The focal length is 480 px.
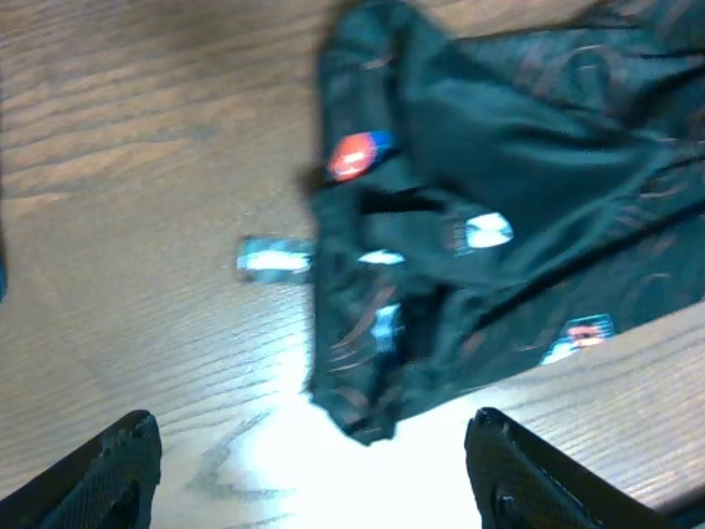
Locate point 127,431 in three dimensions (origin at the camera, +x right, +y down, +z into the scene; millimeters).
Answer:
(-39, 29, 78)

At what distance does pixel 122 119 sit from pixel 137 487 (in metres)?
0.275

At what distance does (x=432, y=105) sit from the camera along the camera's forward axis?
0.319m

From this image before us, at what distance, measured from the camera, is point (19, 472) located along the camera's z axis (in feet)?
0.994

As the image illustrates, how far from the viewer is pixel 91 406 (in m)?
0.307

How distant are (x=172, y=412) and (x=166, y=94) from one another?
211 millimetres

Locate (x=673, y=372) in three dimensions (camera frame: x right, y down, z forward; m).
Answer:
(0.240, 0.081, 0.375)

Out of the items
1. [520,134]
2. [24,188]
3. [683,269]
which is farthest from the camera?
[683,269]

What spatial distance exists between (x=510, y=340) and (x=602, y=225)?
0.336 feet

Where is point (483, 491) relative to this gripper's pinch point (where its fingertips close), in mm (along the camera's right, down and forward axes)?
(33, 8, -4)

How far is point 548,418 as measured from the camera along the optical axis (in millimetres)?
362

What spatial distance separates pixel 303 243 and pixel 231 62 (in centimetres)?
12.6

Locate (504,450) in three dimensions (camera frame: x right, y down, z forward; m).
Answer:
(0.025, 0.031, 0.081)

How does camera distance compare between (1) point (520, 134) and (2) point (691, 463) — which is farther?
(2) point (691, 463)

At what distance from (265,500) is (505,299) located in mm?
222

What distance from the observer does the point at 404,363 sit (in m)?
0.334

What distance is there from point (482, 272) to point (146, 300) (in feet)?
0.739

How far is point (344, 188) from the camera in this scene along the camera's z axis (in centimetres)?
31.4

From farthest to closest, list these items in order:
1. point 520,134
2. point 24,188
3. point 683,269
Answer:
point 683,269 > point 520,134 > point 24,188

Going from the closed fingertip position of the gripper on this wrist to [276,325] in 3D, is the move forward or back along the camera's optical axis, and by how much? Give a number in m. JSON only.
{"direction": "forward", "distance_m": 0.228}

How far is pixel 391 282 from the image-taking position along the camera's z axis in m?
0.328

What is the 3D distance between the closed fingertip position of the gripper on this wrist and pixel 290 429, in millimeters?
252

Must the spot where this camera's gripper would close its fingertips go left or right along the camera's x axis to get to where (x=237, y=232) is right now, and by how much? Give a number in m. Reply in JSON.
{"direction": "left", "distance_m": 0.069}

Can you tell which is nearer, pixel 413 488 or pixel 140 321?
pixel 140 321

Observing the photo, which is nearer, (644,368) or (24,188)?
(24,188)

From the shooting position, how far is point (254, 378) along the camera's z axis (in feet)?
1.063

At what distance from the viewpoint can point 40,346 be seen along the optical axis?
29.9 centimetres
